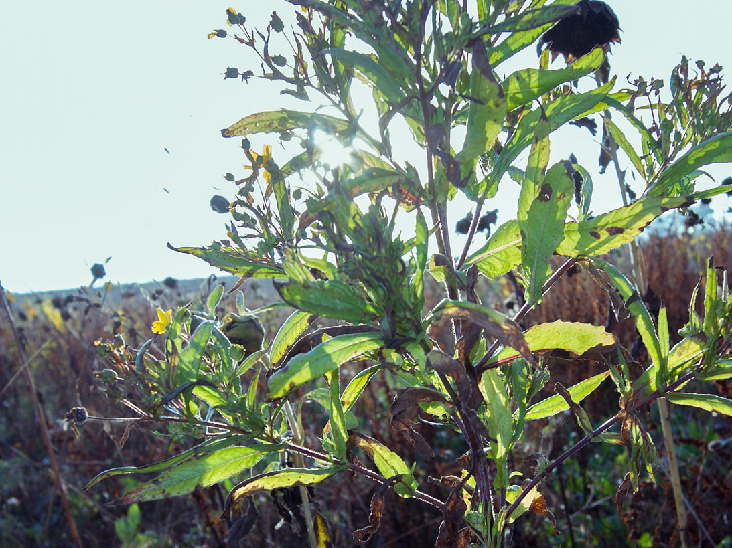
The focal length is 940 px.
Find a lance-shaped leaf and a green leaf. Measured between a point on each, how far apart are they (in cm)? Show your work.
Lance-shaped leaf: pixel (542, 216), depth ≈ 61.8 cm
Green leaf: pixel (197, 471), depth ≈ 66.6 cm
Difference across the image ≈ 29.3 cm
Depth difference = 66.6 - 61.8 = 4.8 cm
Distance = √(difference across the image² + depth difference²) = √(29.3² + 4.8²) = 29.7 cm
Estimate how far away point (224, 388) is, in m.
0.682
